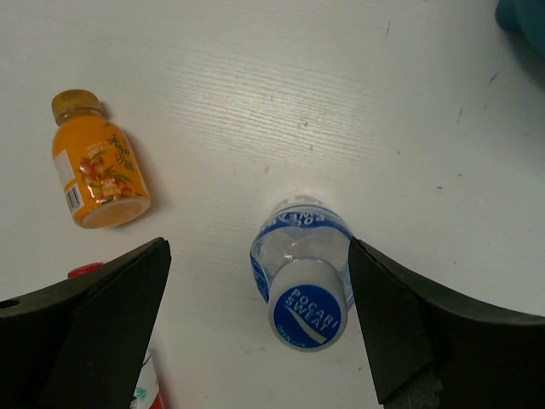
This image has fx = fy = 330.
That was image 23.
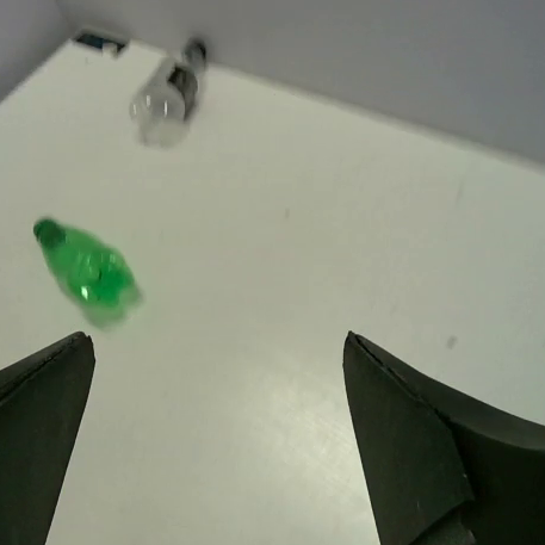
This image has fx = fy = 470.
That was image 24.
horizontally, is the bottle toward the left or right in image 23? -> left
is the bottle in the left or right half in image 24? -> left
